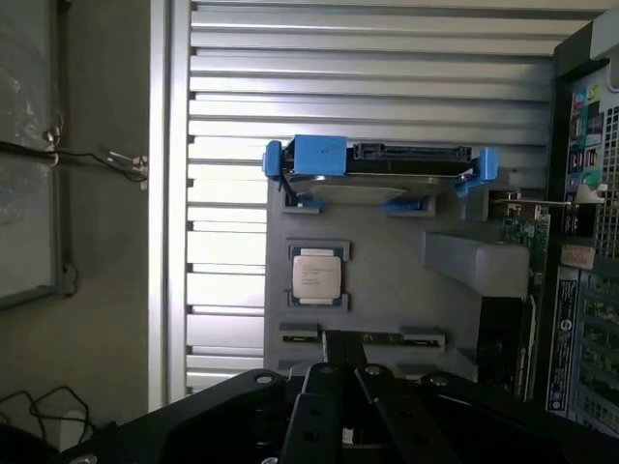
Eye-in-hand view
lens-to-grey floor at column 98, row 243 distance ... 1187 mm
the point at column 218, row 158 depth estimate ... 352 mm
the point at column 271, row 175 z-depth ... 193 mm
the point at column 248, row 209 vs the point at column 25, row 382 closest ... The point at column 248, row 209
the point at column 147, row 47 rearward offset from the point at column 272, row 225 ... 787 mm
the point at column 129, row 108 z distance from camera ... 1143 mm
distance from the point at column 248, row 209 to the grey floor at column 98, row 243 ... 1031 mm
